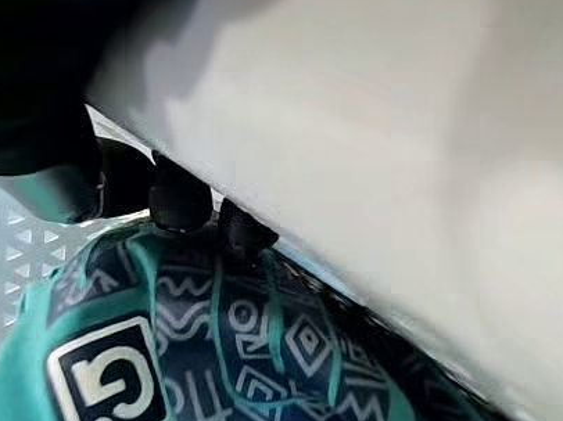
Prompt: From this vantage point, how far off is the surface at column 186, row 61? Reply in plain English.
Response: 2.6 inches or so.

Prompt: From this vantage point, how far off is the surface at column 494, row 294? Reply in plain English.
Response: 1.9 inches or so.

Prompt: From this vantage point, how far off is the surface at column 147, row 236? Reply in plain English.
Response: 4.3 inches or so.

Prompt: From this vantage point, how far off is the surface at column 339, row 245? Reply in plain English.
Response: 2.7 inches or so.

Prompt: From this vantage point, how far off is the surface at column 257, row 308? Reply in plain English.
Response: 4.1 inches or so.

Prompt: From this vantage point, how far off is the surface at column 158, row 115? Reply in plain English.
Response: 2.8 inches or so.

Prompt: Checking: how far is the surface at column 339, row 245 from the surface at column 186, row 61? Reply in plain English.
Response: approx 1.4 inches

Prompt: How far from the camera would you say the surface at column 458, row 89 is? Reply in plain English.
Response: About 1.9 inches from the camera.

